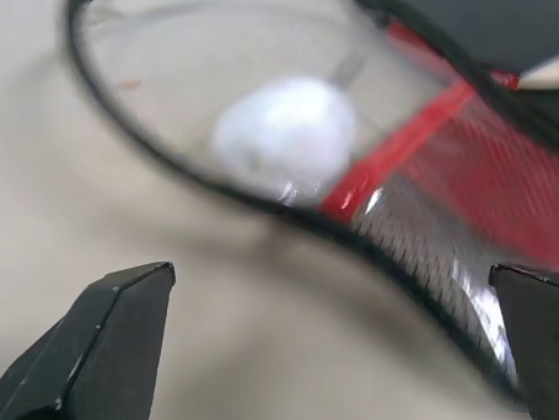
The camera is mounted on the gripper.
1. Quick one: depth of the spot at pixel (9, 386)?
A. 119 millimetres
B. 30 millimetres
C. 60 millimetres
C
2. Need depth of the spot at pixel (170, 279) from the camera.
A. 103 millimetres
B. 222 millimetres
A
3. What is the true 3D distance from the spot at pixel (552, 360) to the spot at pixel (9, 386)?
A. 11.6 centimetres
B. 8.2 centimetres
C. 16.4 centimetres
B
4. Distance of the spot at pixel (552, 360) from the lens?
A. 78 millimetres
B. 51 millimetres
A
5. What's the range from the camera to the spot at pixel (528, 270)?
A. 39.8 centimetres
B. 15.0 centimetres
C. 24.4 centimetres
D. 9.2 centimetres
D
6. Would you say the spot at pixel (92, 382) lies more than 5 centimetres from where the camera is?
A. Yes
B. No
A
